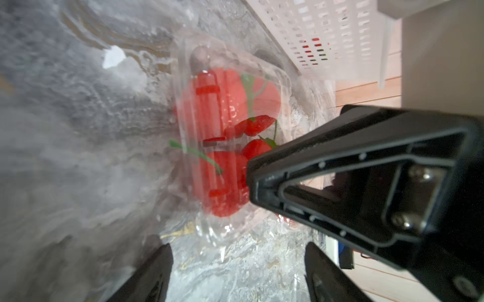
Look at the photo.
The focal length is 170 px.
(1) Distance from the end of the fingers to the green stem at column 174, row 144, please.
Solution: approx 0.068 m
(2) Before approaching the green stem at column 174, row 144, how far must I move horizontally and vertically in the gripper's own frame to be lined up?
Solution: left 0.038 m and up 0.047 m
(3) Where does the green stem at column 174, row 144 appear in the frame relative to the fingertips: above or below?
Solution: above
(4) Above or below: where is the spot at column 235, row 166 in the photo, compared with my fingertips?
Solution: above
